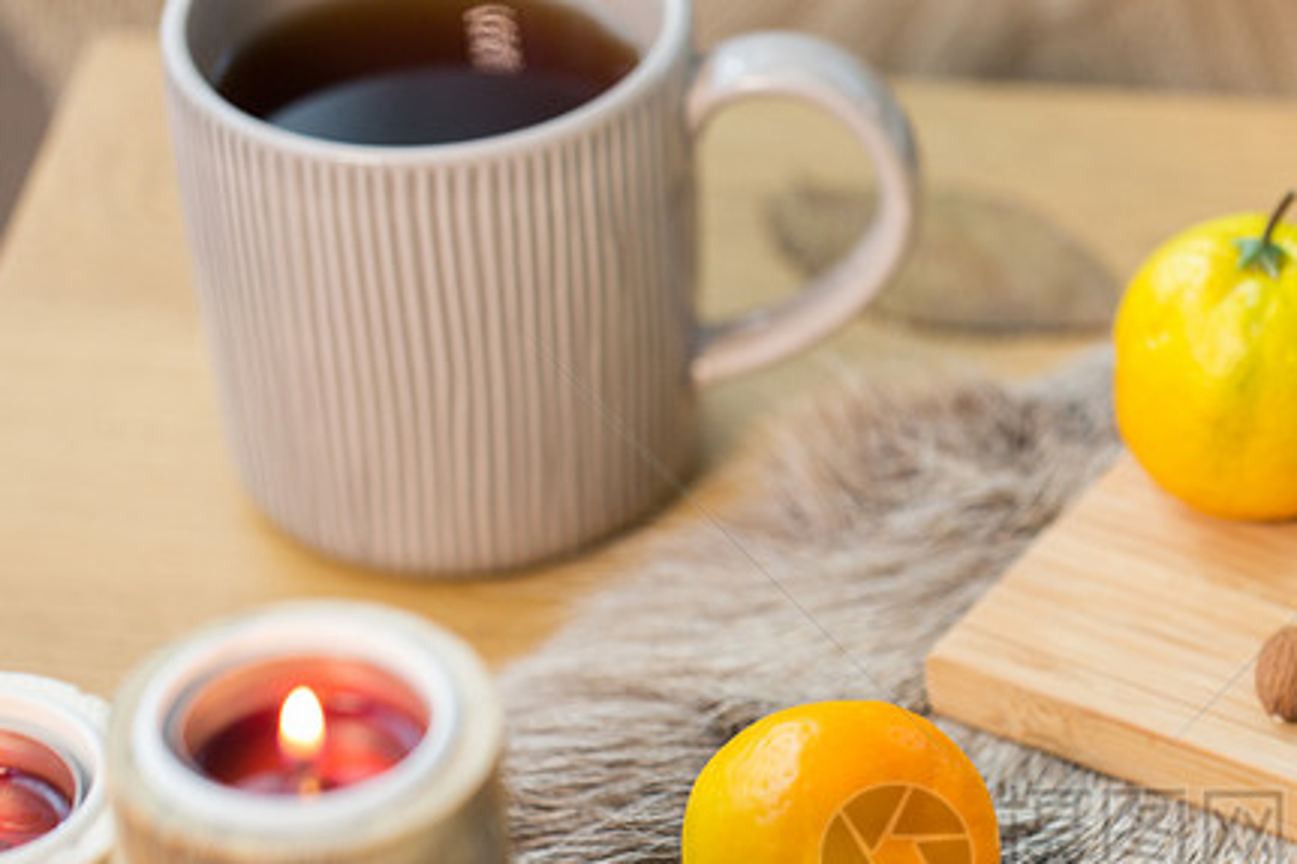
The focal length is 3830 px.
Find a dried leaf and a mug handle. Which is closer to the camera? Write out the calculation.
Dried leaf: pixel (958, 260), depth ≈ 86.9 cm
Mug handle: pixel (889, 170), depth ≈ 76.7 cm
Depths: 76.7 < 86.9
Answer: mug handle
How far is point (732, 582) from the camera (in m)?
0.773
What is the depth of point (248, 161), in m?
0.708
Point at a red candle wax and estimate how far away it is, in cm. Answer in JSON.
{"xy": [311, 748], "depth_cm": 54.4}
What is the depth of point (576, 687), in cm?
73.7
